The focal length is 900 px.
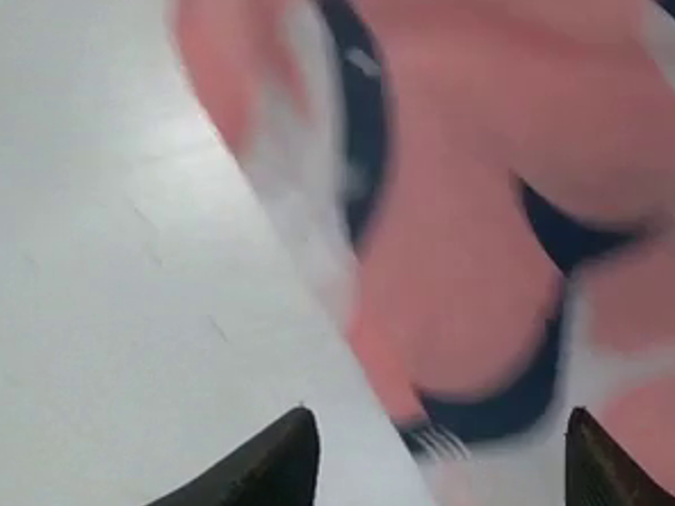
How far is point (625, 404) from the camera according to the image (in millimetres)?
265

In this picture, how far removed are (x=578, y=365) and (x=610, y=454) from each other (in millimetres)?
157

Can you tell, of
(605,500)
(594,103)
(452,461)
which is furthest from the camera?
(452,461)

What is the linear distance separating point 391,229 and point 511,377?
5.9cm

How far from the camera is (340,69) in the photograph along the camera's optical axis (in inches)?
10.18

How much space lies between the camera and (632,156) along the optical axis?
24.7 cm

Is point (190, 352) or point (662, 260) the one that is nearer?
point (662, 260)

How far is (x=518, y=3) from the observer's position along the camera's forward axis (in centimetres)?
24.4

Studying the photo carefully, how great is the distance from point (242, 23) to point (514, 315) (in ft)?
0.373

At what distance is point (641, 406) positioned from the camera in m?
0.264

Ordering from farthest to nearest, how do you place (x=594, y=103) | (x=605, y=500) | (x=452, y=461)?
(x=452, y=461)
(x=594, y=103)
(x=605, y=500)

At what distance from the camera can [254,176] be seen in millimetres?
271

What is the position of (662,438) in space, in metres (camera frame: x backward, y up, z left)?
(-0.265, -0.058, -0.101)

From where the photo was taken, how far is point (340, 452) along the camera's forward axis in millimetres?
288

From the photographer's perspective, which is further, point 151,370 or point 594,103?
point 151,370

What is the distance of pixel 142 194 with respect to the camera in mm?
280

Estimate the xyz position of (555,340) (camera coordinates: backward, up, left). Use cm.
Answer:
(-26.5, -2.6, -6.6)

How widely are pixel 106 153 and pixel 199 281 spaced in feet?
0.150

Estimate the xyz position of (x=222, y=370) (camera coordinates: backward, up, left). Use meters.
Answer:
(-0.289, -0.037, 0.036)

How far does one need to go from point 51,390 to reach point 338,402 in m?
0.094

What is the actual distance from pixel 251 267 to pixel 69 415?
8.2 cm

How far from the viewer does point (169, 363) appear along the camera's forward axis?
0.292 metres

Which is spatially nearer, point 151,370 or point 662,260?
point 662,260
